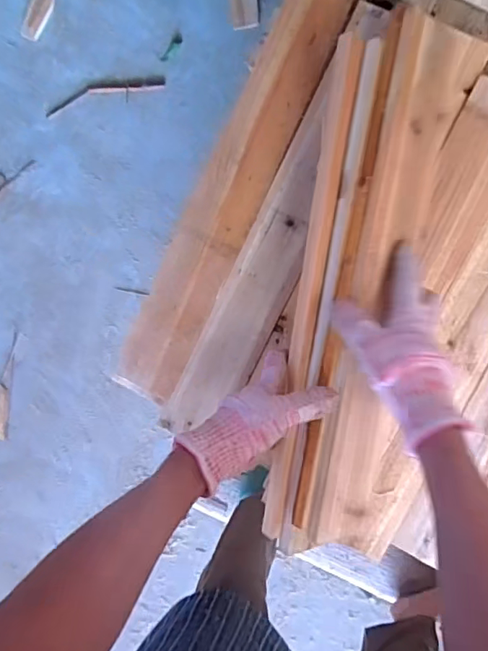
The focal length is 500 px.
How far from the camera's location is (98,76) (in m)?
1.53

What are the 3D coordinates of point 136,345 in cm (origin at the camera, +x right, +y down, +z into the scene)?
(-12.2, 2.2, 57.3)

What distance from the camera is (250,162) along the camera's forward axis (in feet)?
1.78

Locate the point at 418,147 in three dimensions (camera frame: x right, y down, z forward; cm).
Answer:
(16.6, -16.8, 47.2)

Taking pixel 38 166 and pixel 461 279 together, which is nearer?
pixel 461 279

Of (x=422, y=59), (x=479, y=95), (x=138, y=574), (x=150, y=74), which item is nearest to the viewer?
(x=138, y=574)

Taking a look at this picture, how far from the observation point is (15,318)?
63.64 inches

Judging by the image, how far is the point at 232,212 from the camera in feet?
1.81

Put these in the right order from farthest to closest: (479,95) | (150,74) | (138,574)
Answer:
(150,74) > (479,95) > (138,574)

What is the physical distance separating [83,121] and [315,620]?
5.465ft

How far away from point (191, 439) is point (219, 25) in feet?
4.72

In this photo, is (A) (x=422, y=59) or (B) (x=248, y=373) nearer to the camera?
(A) (x=422, y=59)

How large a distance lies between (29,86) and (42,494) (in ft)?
4.33

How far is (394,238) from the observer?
1.532 ft

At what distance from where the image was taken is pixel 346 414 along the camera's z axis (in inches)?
18.63

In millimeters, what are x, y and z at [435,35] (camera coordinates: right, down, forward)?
(176, -266, 456)

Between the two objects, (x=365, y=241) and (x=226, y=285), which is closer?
(x=365, y=241)

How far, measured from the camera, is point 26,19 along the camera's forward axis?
1529mm

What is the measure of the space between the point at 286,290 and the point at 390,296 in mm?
123

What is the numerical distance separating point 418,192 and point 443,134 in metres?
0.07

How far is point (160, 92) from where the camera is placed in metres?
1.53

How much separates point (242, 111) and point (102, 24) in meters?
1.25

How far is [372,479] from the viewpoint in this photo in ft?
1.69
